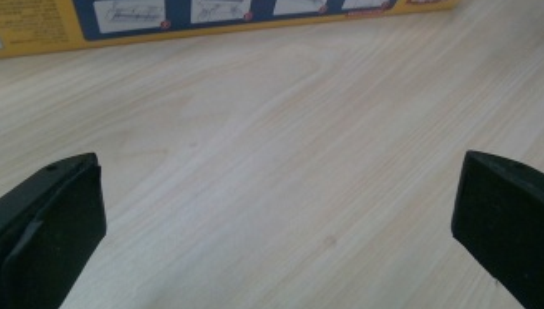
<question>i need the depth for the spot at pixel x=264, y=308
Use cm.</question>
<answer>15.9 cm</answer>
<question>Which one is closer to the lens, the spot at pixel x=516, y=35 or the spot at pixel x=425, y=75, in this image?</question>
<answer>The spot at pixel x=425, y=75</answer>
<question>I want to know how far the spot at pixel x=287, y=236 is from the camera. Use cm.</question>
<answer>17.6 cm</answer>
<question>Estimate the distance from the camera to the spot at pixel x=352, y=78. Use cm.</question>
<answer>23.4 cm</answer>
